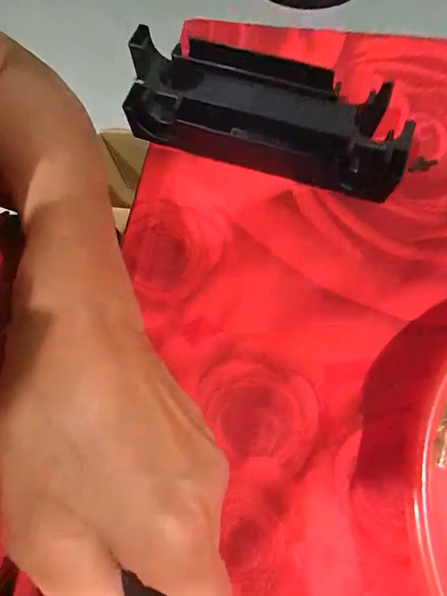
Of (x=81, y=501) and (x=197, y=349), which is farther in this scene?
(x=197, y=349)

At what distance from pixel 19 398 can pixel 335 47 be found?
0.398 metres

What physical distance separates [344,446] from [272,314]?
0.283 ft

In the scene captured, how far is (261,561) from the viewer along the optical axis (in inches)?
7.11

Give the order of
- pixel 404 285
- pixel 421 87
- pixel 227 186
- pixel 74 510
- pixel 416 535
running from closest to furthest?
pixel 74 510 → pixel 416 535 → pixel 404 285 → pixel 227 186 → pixel 421 87

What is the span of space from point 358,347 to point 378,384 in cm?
2.4

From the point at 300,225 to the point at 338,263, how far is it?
0.121 ft

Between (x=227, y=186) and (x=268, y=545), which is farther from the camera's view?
(x=227, y=186)

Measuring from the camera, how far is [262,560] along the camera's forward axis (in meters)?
0.181

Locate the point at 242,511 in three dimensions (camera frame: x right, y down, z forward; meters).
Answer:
(0.010, 0.118, 0.189)

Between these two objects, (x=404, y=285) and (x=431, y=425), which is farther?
(x=404, y=285)

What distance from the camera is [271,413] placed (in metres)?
0.205

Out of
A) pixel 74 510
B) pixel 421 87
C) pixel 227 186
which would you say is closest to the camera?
pixel 74 510

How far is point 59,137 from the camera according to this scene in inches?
8.92

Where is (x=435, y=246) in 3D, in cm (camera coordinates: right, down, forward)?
(14.4, -3.5, 23.2)

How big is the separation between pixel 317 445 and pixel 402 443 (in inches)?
1.83

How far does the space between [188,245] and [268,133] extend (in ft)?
0.316

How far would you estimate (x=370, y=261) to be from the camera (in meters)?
0.230

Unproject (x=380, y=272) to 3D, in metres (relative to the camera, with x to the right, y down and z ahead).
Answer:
(0.104, -0.017, 0.227)

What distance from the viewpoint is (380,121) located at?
0.825 ft

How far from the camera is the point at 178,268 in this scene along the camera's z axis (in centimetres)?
23.4

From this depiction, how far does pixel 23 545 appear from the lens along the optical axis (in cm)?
10.2

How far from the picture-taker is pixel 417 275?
22.5 cm
